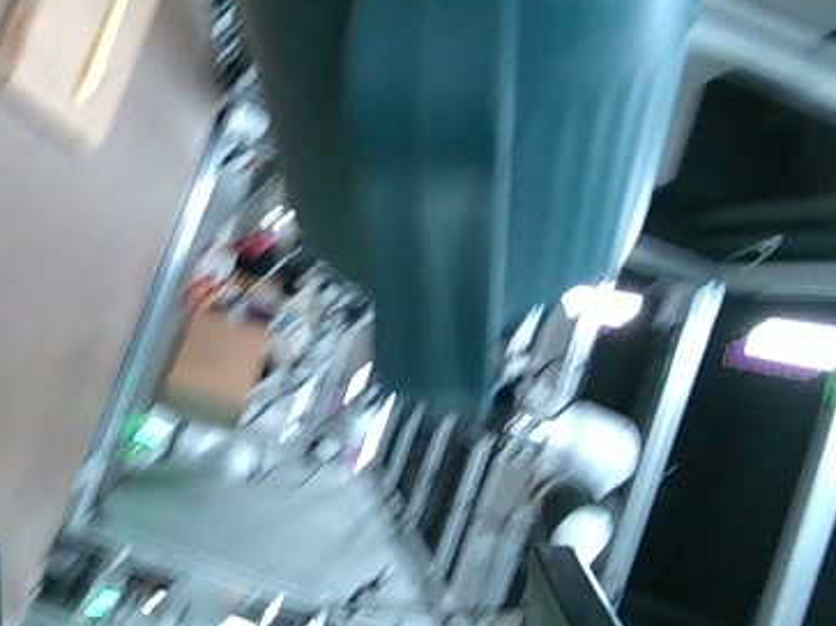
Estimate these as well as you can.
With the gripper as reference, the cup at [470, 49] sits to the right.
